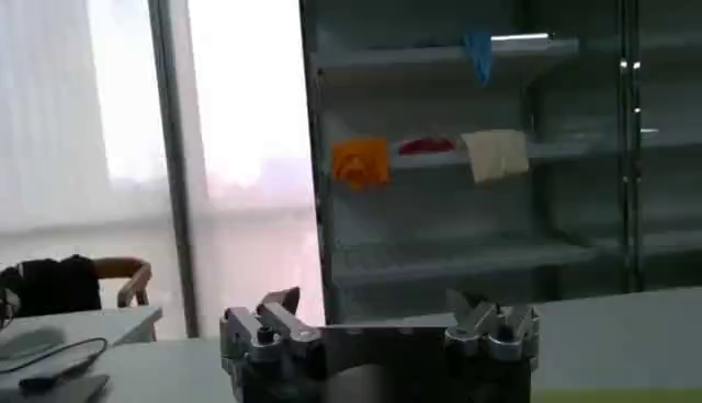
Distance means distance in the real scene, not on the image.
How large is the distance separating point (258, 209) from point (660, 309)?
1.499m

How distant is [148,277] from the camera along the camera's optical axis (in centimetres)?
144.4

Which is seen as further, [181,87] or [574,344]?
[181,87]

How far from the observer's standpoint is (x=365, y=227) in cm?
152.7

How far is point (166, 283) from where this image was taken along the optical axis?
177.1cm

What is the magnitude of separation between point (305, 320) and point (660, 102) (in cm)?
185.5

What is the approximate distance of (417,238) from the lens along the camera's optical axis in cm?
154.6

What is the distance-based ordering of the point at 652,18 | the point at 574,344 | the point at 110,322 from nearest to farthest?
the point at 574,344 < the point at 110,322 < the point at 652,18

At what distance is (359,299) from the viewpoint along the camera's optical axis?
1.525m

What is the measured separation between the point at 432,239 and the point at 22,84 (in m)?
2.002

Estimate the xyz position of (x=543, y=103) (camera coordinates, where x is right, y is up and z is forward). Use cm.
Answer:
(81.1, 43.6, 152.6)

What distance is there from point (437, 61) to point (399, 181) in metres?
0.499

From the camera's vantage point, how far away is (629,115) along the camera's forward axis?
1.071 m

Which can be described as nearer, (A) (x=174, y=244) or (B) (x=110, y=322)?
(B) (x=110, y=322)

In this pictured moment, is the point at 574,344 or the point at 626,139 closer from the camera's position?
the point at 574,344

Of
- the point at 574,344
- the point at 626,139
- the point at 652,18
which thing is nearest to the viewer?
the point at 574,344

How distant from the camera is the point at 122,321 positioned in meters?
0.726

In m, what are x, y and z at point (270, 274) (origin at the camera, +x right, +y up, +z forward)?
(-0.397, -0.332, 1.758)

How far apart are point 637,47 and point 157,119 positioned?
1.895m

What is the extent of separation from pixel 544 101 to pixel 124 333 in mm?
1648

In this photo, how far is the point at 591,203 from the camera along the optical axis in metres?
1.547

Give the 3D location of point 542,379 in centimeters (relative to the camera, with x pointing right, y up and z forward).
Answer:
(22.5, -20.5, 42.5)

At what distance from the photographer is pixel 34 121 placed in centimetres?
168.6
